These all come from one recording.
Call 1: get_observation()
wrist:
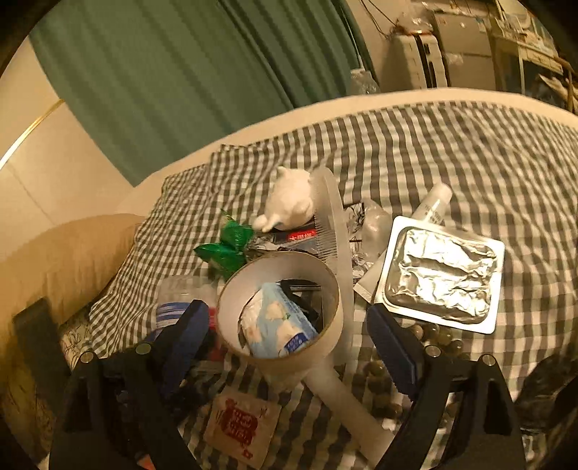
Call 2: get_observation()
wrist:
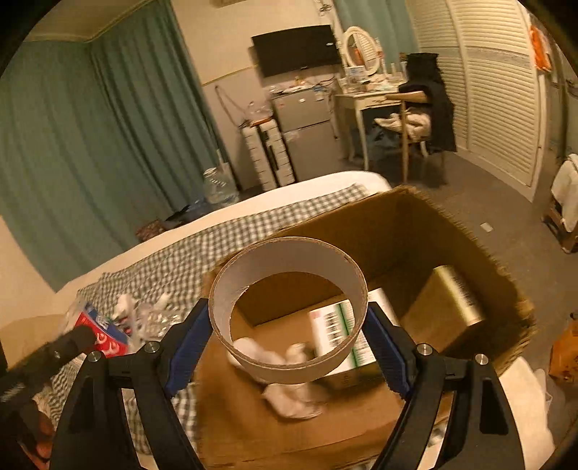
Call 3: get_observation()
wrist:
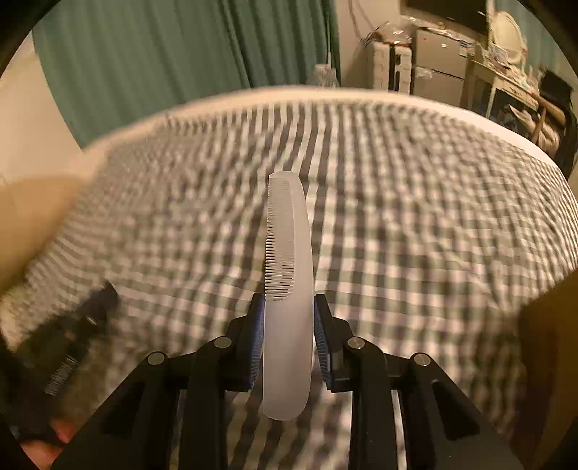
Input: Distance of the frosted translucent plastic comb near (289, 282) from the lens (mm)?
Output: 125 mm
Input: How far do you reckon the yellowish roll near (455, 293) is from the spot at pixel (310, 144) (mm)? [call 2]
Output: 1747 mm
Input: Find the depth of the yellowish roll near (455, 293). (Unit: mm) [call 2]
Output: 162 mm
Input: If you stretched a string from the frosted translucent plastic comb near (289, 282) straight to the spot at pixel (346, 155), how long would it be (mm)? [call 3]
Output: 181 mm
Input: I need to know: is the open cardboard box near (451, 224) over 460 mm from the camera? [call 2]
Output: no
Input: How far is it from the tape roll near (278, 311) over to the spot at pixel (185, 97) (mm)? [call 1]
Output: 1319 mm
